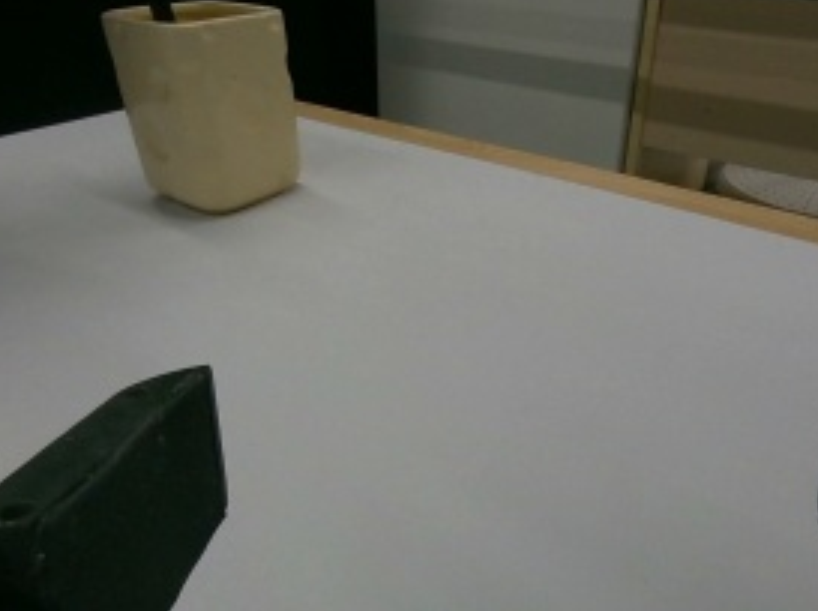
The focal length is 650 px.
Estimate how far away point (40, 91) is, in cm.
96.4
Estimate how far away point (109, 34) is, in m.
0.36
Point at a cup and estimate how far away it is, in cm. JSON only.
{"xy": [214, 103], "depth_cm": 36.6}
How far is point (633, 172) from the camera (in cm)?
156.6
